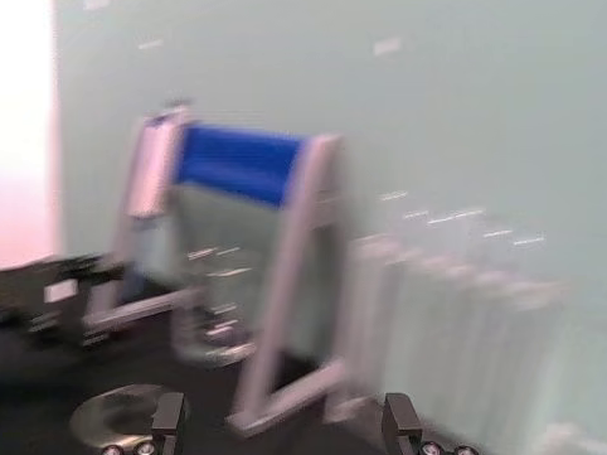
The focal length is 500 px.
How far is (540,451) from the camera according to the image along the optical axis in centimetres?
43.7

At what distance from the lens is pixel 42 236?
1106mm

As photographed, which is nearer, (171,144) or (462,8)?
(462,8)

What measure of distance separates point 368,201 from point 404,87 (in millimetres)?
118

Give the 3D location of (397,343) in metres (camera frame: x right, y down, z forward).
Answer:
(0.097, 0.121, 0.522)

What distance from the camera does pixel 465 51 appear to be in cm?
44.7

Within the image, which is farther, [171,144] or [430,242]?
[171,144]

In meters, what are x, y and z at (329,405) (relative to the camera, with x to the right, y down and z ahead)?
(0.027, 0.187, 0.515)

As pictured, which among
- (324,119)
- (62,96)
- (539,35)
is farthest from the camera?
(62,96)

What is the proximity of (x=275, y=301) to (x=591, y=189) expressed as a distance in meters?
0.268

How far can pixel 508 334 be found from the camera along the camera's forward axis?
0.447 metres

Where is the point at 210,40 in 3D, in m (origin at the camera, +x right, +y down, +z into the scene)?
(-0.125, -0.251, 0.670)

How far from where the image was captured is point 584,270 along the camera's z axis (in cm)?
40.3

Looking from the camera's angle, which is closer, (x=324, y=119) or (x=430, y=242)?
(x=430, y=242)

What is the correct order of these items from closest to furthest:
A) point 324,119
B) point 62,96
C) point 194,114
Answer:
point 324,119 → point 194,114 → point 62,96

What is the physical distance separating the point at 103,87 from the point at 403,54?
0.610m

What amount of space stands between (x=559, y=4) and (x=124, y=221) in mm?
501

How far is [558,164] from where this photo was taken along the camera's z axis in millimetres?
408

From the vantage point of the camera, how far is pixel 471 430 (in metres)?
0.480

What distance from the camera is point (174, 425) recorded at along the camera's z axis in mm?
143

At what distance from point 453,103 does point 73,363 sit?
0.477 m

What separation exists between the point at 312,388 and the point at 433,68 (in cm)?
33.7

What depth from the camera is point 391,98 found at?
50.1 centimetres
